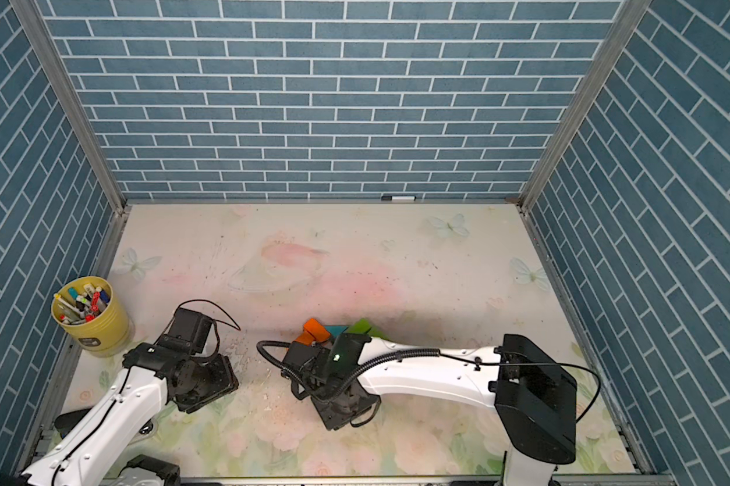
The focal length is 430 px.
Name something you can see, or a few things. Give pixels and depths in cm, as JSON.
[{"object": "yellow pen cup", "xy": [88, 309], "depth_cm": 90.0}]
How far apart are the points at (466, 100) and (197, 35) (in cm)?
63.0
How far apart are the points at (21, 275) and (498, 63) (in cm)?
110.1
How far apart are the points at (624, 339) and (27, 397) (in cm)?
124.0
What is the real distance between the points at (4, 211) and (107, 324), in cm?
28.3
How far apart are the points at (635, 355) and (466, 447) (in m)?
0.398
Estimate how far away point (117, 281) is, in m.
1.062
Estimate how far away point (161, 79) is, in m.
0.982
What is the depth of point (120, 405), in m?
0.516
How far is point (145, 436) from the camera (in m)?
0.824
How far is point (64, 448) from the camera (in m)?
0.456
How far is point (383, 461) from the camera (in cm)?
80.7
